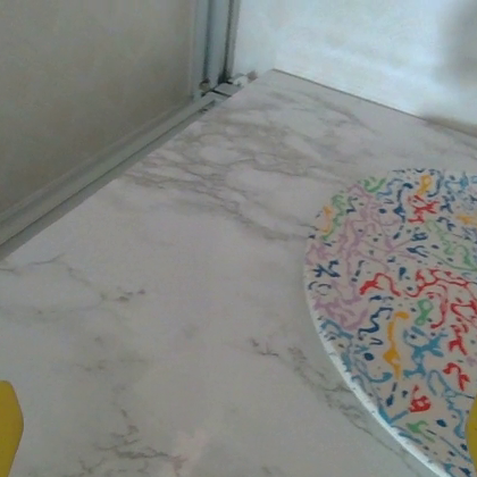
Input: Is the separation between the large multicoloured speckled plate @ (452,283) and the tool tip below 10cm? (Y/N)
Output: N
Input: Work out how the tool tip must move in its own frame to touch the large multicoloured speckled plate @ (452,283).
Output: right 11.9cm / down 5.9cm / forward 15.2cm
